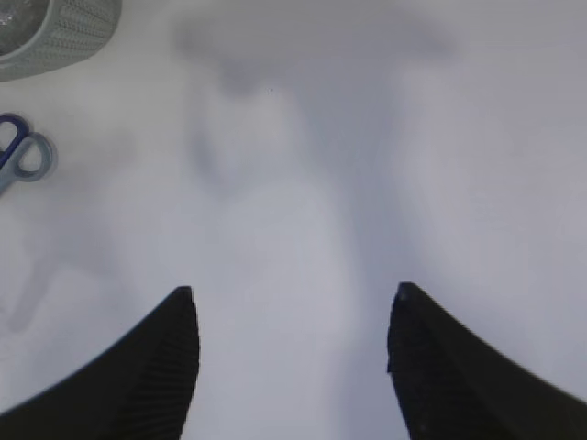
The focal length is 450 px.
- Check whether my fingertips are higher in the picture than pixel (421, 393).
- yep
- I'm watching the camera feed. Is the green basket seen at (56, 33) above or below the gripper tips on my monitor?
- above
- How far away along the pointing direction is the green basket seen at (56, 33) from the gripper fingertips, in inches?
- 5.9 in
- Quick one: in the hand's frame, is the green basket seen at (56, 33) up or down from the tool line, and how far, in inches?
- 2.2 in up
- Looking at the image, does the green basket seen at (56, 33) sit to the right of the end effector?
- nope
